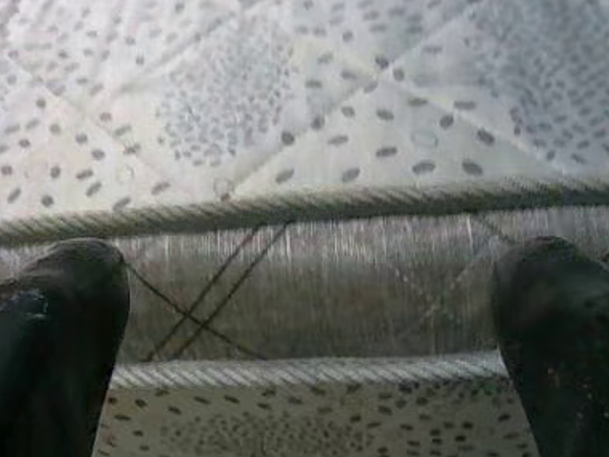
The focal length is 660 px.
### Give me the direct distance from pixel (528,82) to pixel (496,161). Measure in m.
0.046

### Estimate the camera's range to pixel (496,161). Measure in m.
0.248

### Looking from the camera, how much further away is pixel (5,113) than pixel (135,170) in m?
0.047

